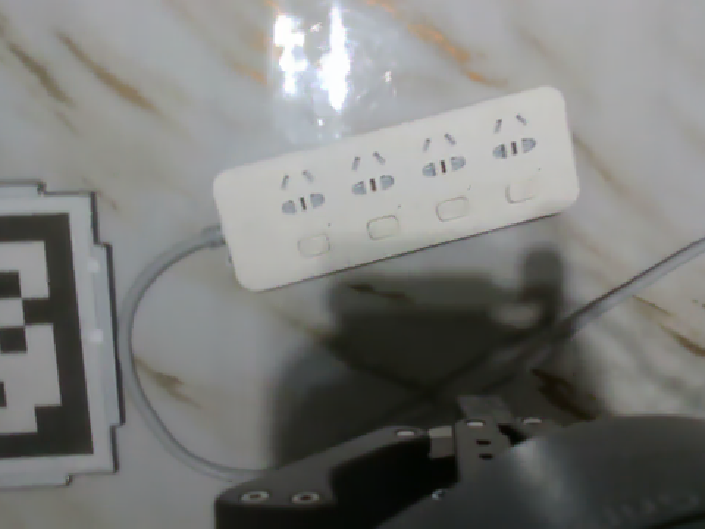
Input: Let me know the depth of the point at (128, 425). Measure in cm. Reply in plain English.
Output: Seen from the camera, the point at (128, 425) lies at a depth of 43.4 centimetres.
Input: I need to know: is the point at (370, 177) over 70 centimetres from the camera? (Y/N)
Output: N
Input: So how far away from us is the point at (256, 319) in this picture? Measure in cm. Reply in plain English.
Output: Relative to the camera, the point at (256, 319) sits at a depth of 42.5 centimetres.
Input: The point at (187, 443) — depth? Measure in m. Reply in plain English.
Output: Seen from the camera, the point at (187, 443) lies at a depth of 0.436 metres.
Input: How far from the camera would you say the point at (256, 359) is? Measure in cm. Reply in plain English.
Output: Along the camera's viewing axis, the point at (256, 359) is 42.9 centimetres out.
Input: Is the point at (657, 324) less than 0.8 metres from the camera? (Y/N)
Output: Y
